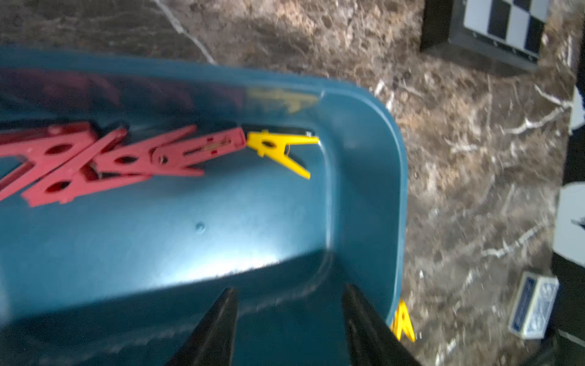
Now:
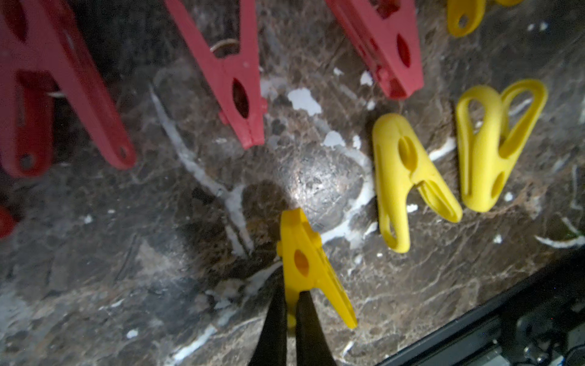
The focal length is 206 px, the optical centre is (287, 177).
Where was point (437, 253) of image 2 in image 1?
out of view
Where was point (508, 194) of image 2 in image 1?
out of view
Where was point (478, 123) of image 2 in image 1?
out of view
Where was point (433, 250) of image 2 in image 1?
out of view
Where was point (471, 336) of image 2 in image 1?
out of view
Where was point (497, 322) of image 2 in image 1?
out of view
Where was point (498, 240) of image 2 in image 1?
out of view
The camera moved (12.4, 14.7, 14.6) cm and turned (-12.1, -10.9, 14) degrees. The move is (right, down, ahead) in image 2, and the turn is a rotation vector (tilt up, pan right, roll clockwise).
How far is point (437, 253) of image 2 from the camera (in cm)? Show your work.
Match in image 1: out of view, so can't triangulate
Depth by eye ~ 12.0 cm
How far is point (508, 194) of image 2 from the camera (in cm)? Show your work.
Match in image 1: out of view, so can't triangulate
Depth by eye ~ 12.1 cm
